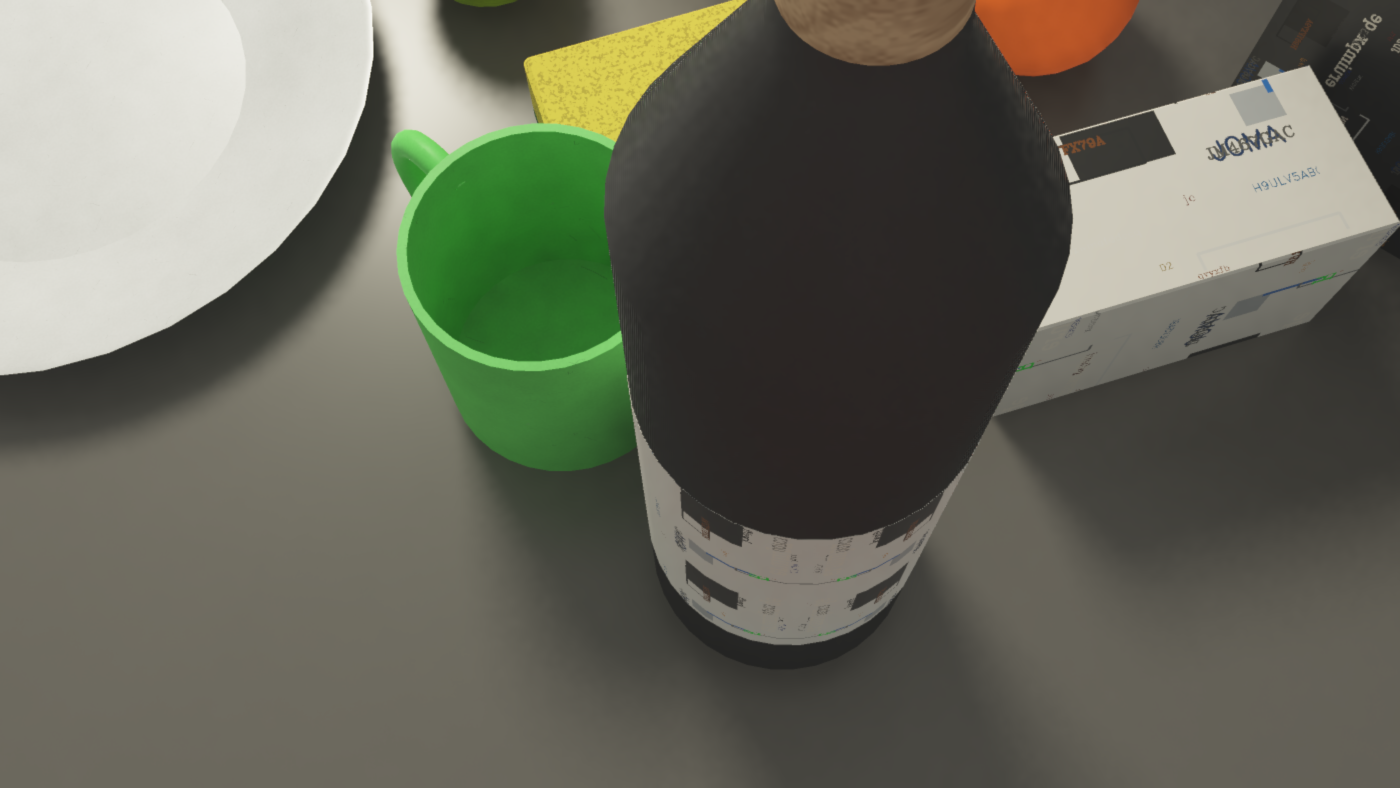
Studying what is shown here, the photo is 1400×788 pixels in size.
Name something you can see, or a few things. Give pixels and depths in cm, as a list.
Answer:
- box (1202, 232): 43.3 cm

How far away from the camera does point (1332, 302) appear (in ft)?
1.658

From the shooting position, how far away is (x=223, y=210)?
51.2cm

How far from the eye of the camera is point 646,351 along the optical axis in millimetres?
261

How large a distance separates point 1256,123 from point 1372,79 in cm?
4.4

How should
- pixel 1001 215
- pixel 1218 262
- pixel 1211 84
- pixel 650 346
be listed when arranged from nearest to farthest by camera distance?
pixel 1001 215
pixel 650 346
pixel 1218 262
pixel 1211 84

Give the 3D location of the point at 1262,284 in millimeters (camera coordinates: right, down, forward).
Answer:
(184, -36, 447)

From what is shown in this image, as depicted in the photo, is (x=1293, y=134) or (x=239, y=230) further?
(x=239, y=230)

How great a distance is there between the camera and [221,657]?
45.9 centimetres

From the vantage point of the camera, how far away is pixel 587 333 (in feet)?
1.635

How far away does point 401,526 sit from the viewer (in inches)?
18.72

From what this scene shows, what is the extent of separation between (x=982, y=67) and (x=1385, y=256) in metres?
0.369

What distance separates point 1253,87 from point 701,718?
277 mm

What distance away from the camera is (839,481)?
27.4 centimetres

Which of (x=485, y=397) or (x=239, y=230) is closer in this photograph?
(x=485, y=397)

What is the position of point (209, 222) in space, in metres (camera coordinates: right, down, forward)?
(-0.183, -0.064, 0.510)

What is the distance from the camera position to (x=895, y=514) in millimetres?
306

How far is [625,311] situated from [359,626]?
0.244 meters
